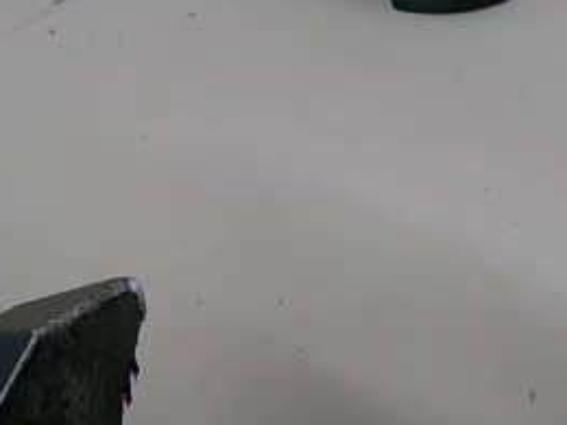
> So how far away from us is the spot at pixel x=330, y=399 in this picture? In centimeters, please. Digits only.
15.2
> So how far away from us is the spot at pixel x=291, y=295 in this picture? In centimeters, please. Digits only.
17.3
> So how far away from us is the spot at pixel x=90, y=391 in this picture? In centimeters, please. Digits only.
8.5
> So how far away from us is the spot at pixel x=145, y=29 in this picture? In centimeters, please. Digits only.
24.9
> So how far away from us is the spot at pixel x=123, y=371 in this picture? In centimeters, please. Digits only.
9.8
